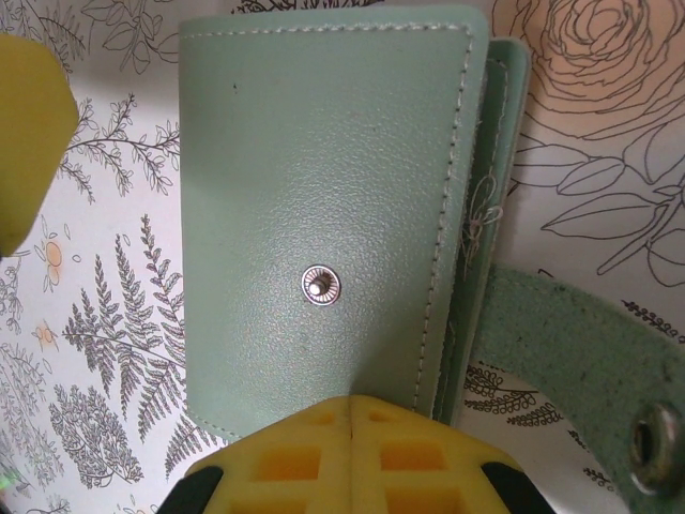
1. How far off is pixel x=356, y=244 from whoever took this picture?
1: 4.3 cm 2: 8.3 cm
2
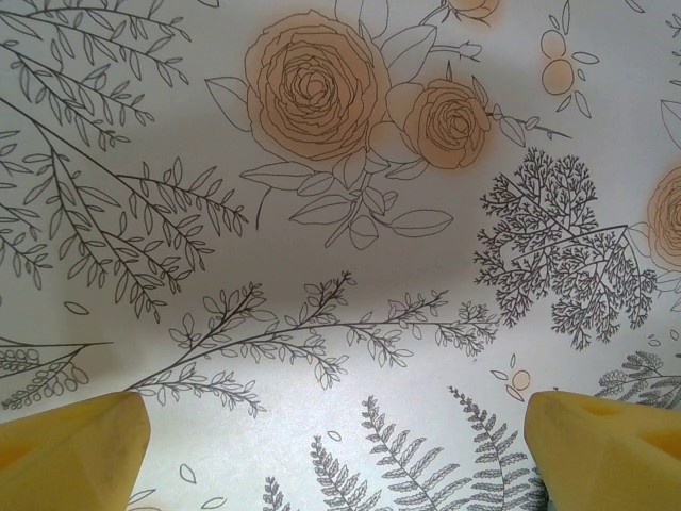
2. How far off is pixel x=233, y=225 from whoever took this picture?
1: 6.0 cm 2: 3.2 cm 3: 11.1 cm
3
